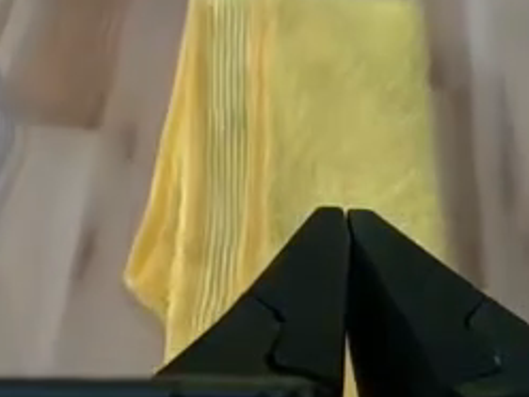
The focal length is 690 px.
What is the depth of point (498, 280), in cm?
22.4
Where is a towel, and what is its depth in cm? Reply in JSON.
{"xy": [299, 129], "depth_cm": 23.0}
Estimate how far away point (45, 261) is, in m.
0.217
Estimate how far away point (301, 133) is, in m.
0.230
